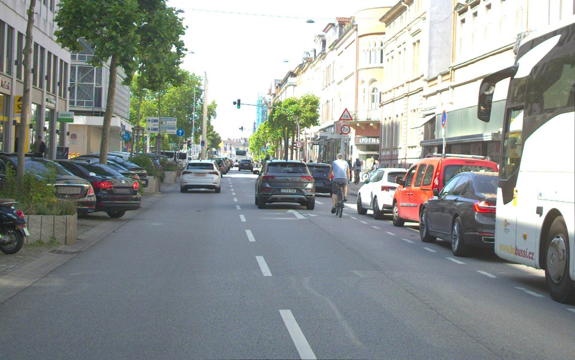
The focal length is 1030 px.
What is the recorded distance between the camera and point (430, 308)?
10873 mm

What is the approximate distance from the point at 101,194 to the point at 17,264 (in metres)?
8.28

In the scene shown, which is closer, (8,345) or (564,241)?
(8,345)

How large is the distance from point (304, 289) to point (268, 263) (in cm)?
314

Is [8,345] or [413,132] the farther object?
[413,132]

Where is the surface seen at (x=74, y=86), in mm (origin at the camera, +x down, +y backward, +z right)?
(-6617, -76115, -15649)

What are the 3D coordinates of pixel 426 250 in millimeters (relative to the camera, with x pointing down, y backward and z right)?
(1349, -18810, 2589)

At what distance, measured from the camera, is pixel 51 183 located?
18649 mm

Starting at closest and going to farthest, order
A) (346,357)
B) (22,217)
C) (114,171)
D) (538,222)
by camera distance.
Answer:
(346,357), (538,222), (22,217), (114,171)

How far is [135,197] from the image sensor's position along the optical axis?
25.6 metres

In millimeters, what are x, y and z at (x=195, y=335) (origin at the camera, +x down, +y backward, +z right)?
(1406, -9123, -801)

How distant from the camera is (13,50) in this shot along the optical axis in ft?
178

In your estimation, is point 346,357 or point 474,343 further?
point 474,343

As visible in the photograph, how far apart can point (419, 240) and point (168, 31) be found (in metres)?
12.3

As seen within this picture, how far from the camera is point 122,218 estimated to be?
26186mm

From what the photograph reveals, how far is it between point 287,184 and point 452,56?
31.7 metres

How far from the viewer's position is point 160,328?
31.1 ft

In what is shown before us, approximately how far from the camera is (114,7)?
30009 mm

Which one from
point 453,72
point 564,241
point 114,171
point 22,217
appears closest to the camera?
point 564,241

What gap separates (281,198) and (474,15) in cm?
2358

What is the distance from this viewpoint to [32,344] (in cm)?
859

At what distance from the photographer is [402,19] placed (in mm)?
73607

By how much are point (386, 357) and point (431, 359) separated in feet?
1.18
